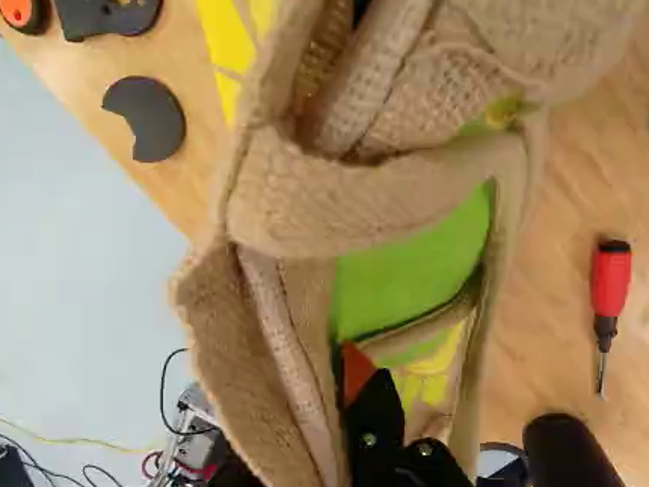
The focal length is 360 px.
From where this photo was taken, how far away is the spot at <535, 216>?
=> 32.3 centimeters.
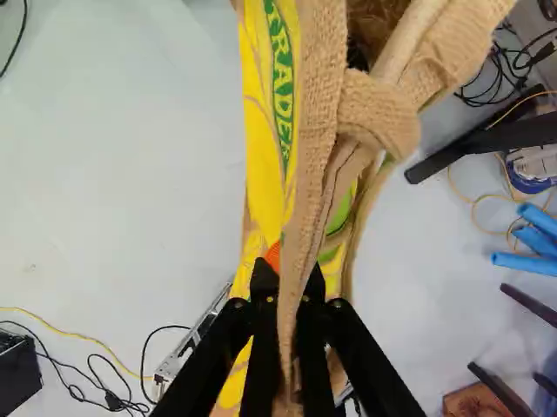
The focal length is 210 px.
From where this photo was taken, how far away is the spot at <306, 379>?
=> 8.7 centimeters.
